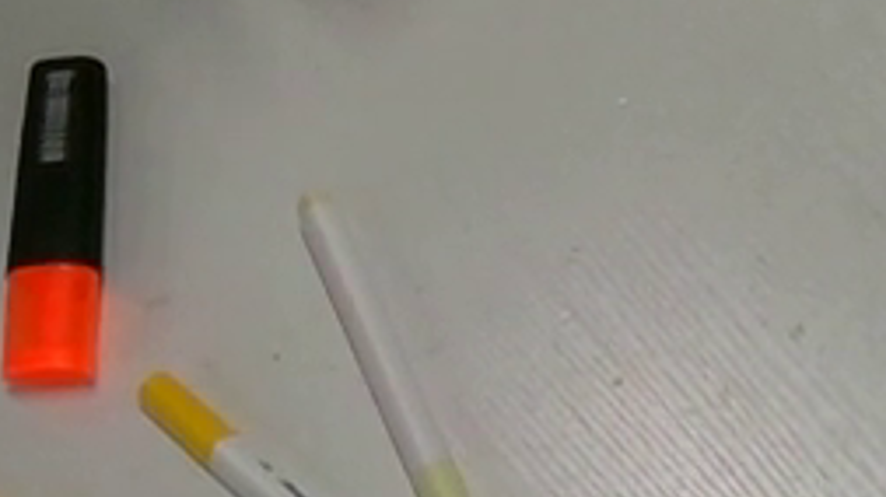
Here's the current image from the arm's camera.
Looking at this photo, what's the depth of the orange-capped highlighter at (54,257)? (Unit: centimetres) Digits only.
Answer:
39.4
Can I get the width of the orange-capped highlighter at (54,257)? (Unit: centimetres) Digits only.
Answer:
2.6
